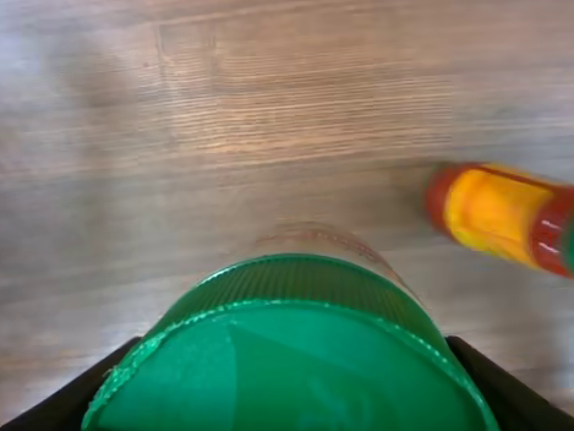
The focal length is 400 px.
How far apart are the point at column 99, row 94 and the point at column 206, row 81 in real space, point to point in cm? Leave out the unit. 7.8
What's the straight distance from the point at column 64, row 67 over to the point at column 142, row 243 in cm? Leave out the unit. 13.8
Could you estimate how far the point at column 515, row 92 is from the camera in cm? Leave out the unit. 30.5
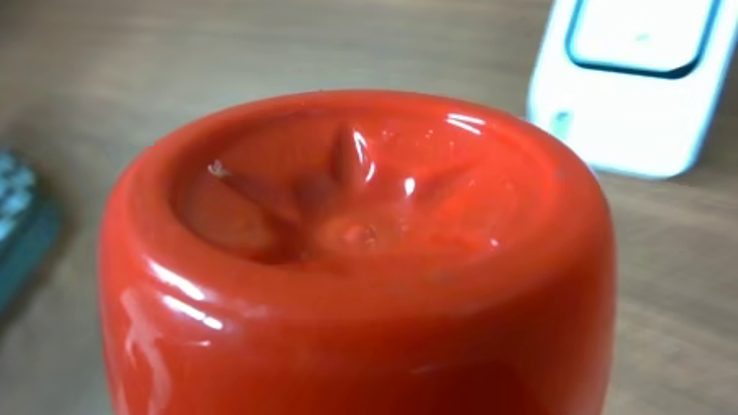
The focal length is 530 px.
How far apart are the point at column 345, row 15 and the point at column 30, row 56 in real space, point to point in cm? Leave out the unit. 42.6
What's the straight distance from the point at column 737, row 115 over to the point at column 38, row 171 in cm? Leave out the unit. 60.1
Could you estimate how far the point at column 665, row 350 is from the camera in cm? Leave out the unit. 28.2
